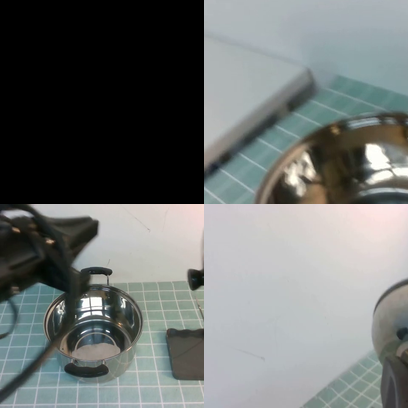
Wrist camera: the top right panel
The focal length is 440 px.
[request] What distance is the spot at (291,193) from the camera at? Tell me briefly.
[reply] Around 51.4 centimeters.
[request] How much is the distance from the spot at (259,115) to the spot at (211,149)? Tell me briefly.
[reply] I get 11.5 centimeters.
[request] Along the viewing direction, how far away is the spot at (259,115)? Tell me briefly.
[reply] I'd estimate 86.1 centimeters.
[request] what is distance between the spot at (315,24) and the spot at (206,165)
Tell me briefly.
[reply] The distance is about 31.7 centimeters.
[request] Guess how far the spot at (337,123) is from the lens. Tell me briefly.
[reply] Roughly 52.1 centimeters from the viewpoint.
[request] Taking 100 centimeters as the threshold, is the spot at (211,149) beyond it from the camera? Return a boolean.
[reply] False
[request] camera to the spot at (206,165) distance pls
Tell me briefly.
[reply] It's roughly 80.4 centimeters from the lens.
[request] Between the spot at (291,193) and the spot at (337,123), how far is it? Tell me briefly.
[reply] Somewhere around 9.8 centimeters.
